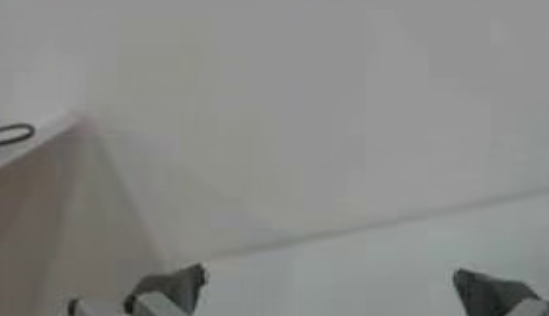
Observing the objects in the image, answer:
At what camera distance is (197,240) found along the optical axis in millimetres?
737

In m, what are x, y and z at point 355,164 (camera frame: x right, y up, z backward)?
(0.088, -0.007, -0.691)

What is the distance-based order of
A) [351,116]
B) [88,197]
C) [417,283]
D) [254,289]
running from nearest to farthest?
[417,283] → [254,289] → [351,116] → [88,197]

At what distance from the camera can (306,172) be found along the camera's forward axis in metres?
0.701

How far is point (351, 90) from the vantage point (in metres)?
0.675

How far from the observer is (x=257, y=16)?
26.44 inches

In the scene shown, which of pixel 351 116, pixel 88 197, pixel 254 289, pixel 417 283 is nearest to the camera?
pixel 417 283

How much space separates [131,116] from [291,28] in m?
0.202

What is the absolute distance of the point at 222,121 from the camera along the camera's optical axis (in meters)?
0.702

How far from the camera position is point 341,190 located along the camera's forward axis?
0.699 metres

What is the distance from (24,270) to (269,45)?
1.297ft

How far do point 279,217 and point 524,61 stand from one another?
0.308 meters

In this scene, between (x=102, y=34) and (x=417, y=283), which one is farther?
(x=102, y=34)

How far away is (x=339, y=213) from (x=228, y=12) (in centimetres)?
24.6

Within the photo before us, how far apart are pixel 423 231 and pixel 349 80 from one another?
17.2cm

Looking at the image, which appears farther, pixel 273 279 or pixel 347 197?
pixel 347 197

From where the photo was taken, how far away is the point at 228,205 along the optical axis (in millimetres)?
722

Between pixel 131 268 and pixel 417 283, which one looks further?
pixel 131 268

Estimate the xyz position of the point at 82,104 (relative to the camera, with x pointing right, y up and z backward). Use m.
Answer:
(-0.212, 0.060, -0.721)

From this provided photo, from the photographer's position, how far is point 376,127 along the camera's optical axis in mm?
680

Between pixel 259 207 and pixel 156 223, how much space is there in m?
0.121

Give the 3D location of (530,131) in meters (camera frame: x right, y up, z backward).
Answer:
(0.268, 0.027, -0.658)

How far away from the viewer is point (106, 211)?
2.446ft
